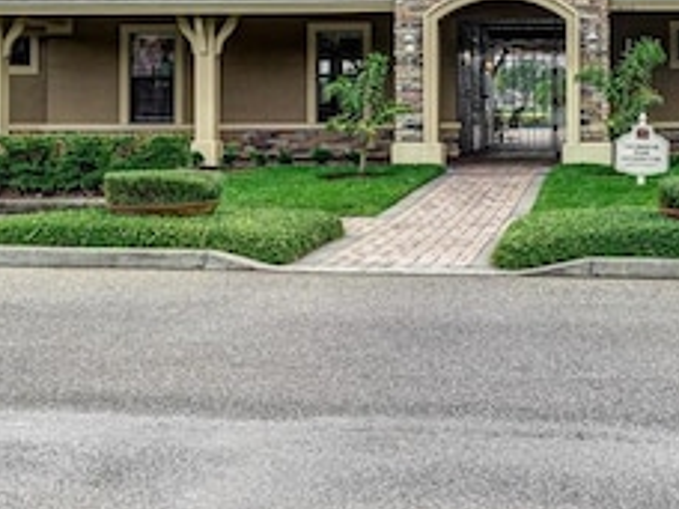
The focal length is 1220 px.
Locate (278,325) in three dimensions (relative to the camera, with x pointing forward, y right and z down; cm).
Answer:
(830, -38, 46)

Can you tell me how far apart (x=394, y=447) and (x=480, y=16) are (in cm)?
1675

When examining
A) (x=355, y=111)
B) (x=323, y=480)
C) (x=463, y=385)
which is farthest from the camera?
(x=355, y=111)

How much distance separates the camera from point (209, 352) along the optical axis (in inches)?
298

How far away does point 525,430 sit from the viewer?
5.68m

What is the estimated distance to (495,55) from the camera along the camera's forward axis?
2804 cm

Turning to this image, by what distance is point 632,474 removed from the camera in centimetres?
499

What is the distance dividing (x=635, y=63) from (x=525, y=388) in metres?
12.9

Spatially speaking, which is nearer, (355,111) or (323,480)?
(323,480)

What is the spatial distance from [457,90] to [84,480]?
17320mm

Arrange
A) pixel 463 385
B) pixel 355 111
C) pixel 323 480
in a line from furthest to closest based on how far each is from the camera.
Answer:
pixel 355 111
pixel 463 385
pixel 323 480

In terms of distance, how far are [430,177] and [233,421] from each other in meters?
12.6

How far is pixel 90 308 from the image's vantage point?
9.16m

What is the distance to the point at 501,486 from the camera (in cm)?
490

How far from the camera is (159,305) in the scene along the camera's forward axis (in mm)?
9195

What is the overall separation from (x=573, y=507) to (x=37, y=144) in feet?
43.4

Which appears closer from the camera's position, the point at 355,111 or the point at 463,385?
the point at 463,385

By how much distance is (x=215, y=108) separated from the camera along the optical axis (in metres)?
21.8

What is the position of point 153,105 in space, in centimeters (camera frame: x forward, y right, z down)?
(2301, -338, -277)

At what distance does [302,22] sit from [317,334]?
585 inches

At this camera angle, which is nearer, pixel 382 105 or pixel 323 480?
pixel 323 480

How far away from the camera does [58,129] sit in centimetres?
2303

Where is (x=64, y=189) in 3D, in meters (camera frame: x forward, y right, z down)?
(16.62, -3.54, -0.90)
